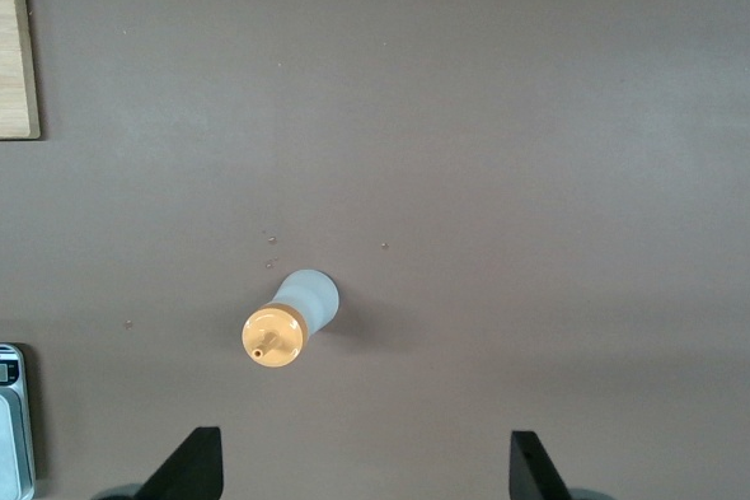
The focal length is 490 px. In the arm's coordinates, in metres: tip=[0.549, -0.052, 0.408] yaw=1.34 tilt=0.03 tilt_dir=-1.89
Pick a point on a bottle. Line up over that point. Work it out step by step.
Bottle: pixel (304, 304)
Going straight down, the gripper lands at: (401, 272)
Gap right in the picture ≈ -0.090 m
Gap up in the picture ≈ -0.015 m
Picture right, in the arm's axes = (cos(yaw), sin(yaw)) = (cos(1.34), sin(1.34)) = (0.229, 0.973)
Picture up, in the arm's axes = (-sin(yaw), cos(yaw)) = (-0.973, 0.229)
Move = gap right * picture right + gap up * picture up = -0.090 * (0.229, 0.973) + (-0.015) * (-0.973, 0.229) = (-0.006, -0.091) m
Target = tip + move = (0.549, -0.052) + (-0.006, -0.091) = (0.543, -0.143) m
Length of the move = sqrt((-0.006)^2 + (-0.091)^2) = 0.091 m
Already lined up (within 0.02 m)? 0.091 >= 0.02, so no
